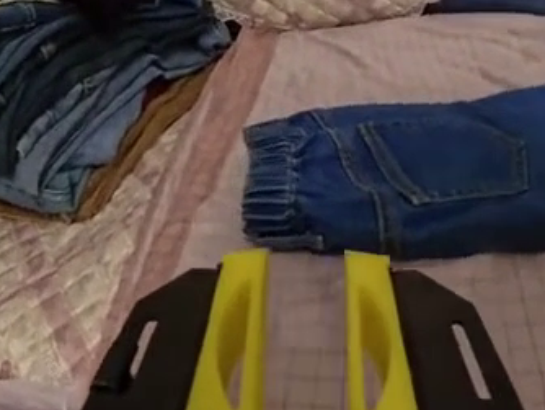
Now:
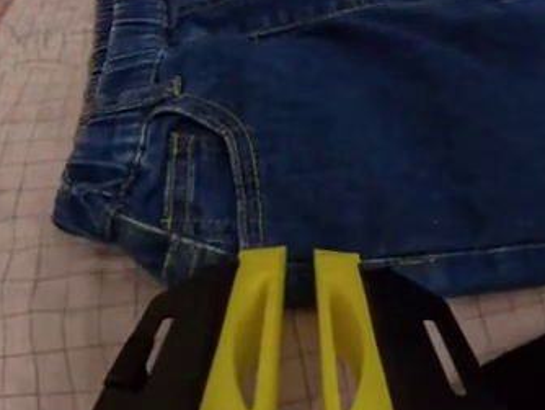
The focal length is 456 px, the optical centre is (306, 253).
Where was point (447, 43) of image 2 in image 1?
out of view
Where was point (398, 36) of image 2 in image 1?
out of view
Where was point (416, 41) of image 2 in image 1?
out of view
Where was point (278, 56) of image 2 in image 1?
[471, 205]
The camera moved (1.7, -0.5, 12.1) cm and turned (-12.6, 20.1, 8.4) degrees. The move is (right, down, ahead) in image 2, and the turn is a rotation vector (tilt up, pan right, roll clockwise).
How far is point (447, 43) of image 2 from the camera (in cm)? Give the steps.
Match in image 1: out of view, so can't triangulate
Depth by eye ≈ 40.9 cm
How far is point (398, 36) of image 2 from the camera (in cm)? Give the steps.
Match in image 1: out of view, so can't triangulate
Depth by eye ≈ 40.7 cm
